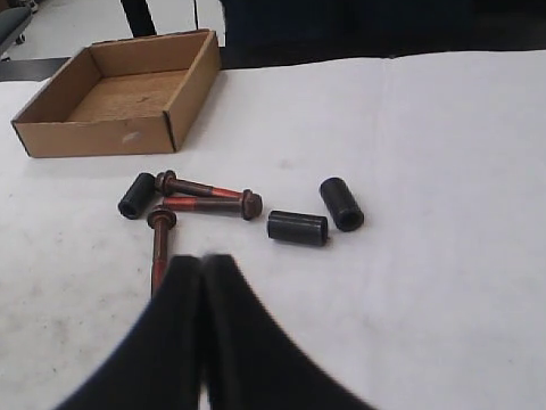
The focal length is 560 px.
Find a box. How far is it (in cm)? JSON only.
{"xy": [127, 97], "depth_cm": 56.7}
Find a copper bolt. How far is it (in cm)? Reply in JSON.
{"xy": [168, 183], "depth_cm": 40.6}
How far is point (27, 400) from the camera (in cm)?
29.8
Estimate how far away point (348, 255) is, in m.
0.33
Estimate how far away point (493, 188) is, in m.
0.34
